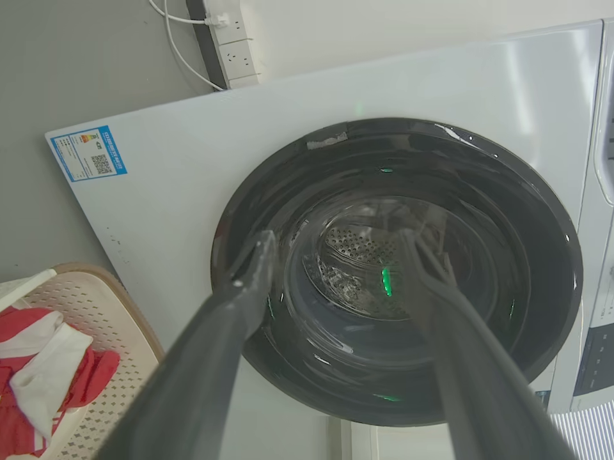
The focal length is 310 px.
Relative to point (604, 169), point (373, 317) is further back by 19.1 cm.
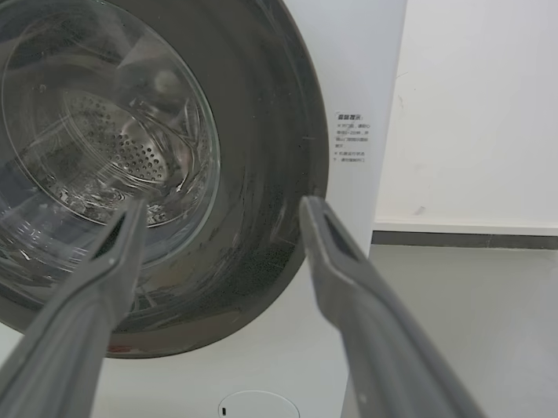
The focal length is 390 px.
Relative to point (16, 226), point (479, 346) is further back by 38.6 cm.
